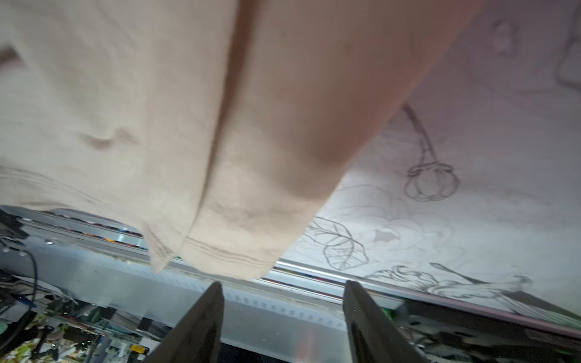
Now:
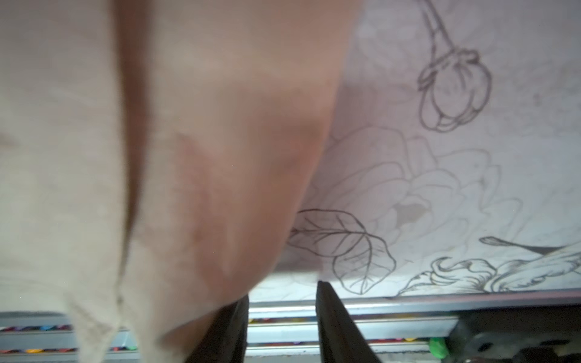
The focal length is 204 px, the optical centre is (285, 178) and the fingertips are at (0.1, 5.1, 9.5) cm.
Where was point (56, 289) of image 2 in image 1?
[140, 220]
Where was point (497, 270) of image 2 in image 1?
[439, 283]
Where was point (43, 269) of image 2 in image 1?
[136, 208]
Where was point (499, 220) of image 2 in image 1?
[447, 256]
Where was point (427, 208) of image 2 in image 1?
[397, 237]
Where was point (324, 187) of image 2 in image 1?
[330, 208]
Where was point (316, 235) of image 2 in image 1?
[317, 231]
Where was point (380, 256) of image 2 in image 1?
[358, 253]
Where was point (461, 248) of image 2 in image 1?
[415, 264]
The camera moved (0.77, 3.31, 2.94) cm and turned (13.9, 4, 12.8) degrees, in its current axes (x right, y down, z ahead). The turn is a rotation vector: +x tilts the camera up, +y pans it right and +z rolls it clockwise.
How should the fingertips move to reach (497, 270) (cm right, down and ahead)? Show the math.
Same point in image 1: (439, 283)
Lens distortion: small, but non-square pixels can throw off triangulation
Depth: about 9.8 cm
Right of the camera: about 10.2 cm
Down from the camera: about 4.1 cm
From the fingertips = (right, down, depth) - fingertips = (10.2, 4.1, 9.8) - (0.1, 5.1, 9.5) = (10.1, -1.0, 0.3) cm
Between the fingers? no
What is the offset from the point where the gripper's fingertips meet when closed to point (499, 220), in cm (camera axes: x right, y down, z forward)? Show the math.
Same point in image 1: (447, 256)
Lens distortion: small
With the camera's turn undone = (447, 256) rotated by (-13.9, -4, -12.8) degrees = (460, 272)
Parallax in y = 272 - 220 = 52 px
Pixels from centre = 272 - 178 = 94 px
Depth = (focal length * move down - pixels from centre * move ahead) / parallax = (204 * 3.31 - 94 * 2.94) / 52 = (675.24 - 276.36) / 52 = 398.88 / 52 = 7.7 cm
Right of the camera = (x - centre x) * depth / focal length = (499 - 285) * 7.7 / 204 = 8.1 cm
Down from the camera = (y - centre y) * depth / focal length = (220 - 178) * 7.7 / 204 = 1.6 cm
From the fingertips = (right, down, depth) - fingertips = (8.1, 1.6, 7.7) - (0.1, 5.1, 9.5) = (8.0, -3.5, -1.8) cm
Between the fingers? no
